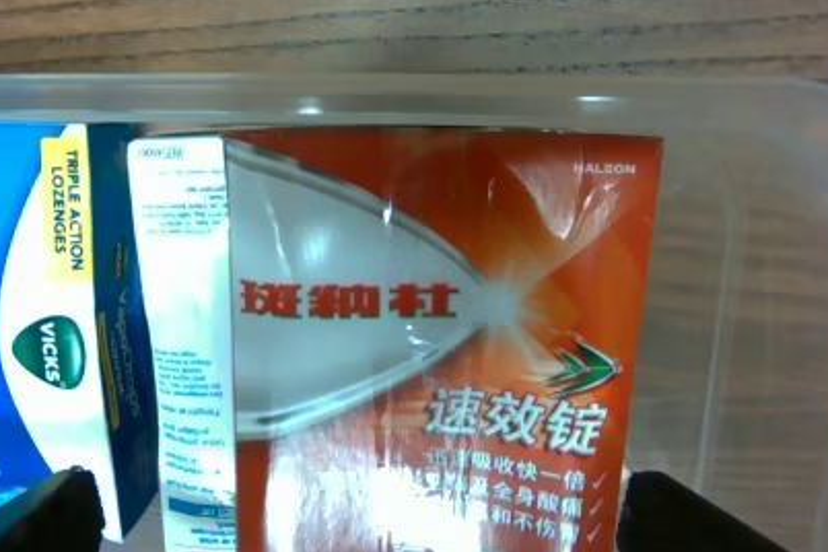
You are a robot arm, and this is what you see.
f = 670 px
Input: What vertical jog, in the gripper's own frame, puts the fingertips in line with the container at (794, 233)? Measure in m. Tell me briefly.
Output: It's 0.008 meters up.
Input: How far across, left or right, is the container at (794, 233) from the jaws? Measure in m. Tell me briefly.
Output: Looks like 0.113 meters right.
Input: If the gripper moves 0.14 meters in the direction it points, is it still short of the container at (794, 233), or not?
Output: Nope.
